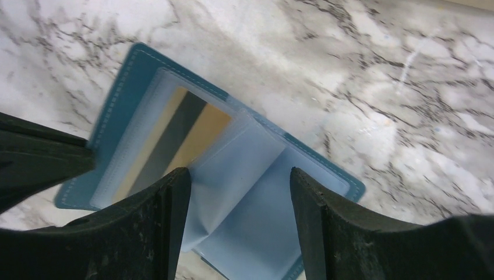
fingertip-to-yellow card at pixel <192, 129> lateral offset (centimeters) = left 2.6
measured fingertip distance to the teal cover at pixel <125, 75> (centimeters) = 7.9
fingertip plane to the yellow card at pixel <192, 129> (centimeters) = 1.4
